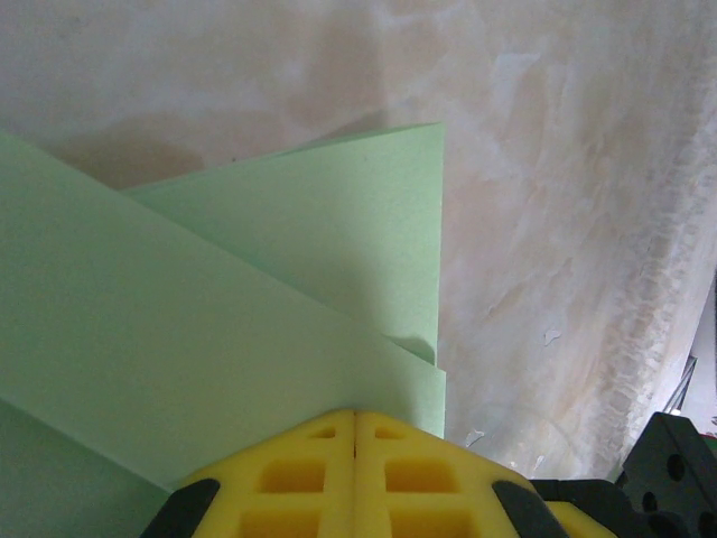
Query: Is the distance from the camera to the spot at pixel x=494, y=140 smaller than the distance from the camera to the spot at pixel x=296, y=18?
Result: Nope
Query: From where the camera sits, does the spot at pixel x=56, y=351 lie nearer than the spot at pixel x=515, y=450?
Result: Yep
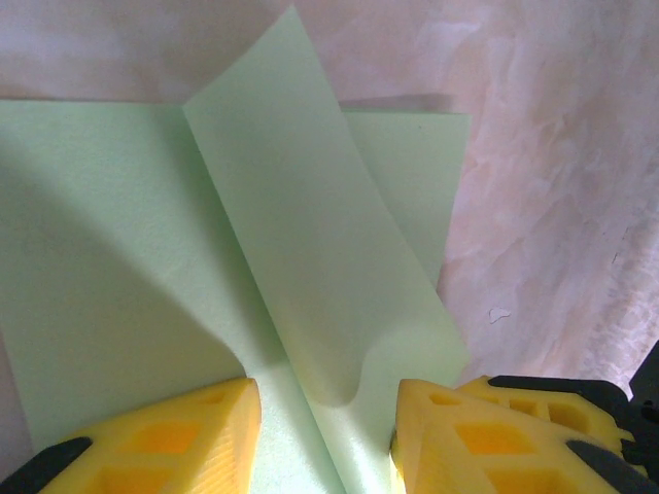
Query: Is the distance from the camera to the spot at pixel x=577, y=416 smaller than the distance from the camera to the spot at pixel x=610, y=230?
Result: Yep
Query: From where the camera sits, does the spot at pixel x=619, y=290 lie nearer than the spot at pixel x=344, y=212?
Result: Nope
